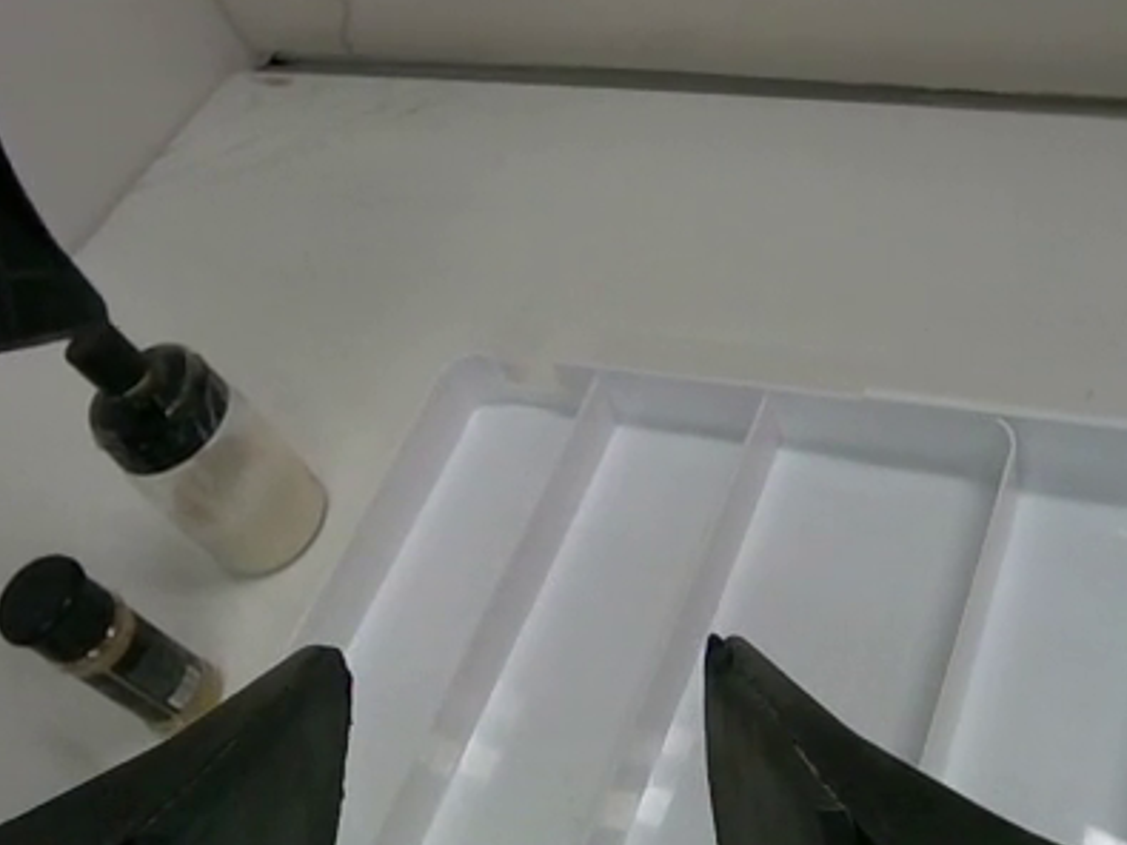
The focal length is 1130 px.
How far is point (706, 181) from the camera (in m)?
0.605
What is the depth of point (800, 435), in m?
0.480
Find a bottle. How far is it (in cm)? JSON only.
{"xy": [181, 432], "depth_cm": 47.7}
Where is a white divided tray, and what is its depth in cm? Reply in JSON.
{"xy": [988, 583], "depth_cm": 41.9}
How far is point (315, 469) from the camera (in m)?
0.581
